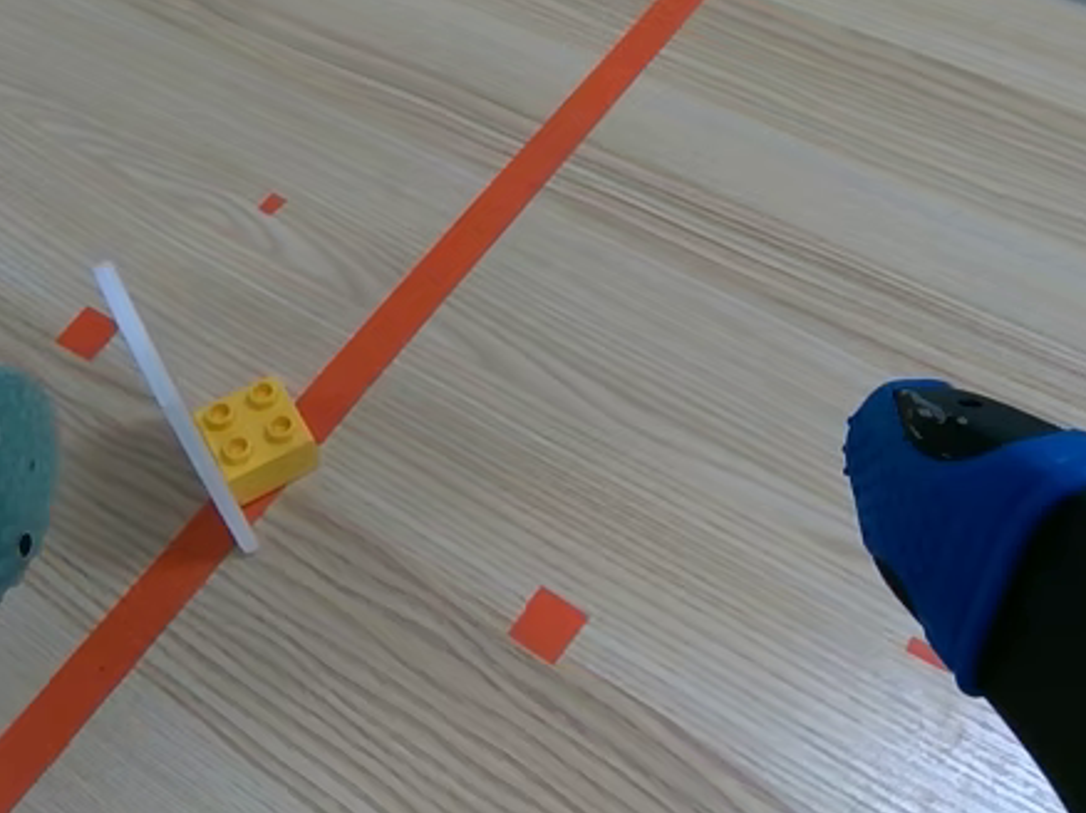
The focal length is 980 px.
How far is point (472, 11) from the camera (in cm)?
47.2
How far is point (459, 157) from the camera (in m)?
0.421
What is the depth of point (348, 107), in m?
0.439
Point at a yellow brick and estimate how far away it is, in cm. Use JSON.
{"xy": [259, 437], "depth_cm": 32.9}
